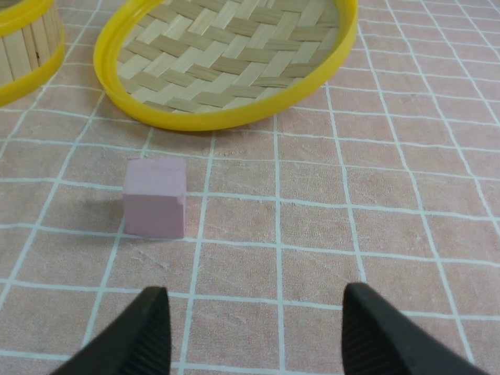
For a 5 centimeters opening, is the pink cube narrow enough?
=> Yes.
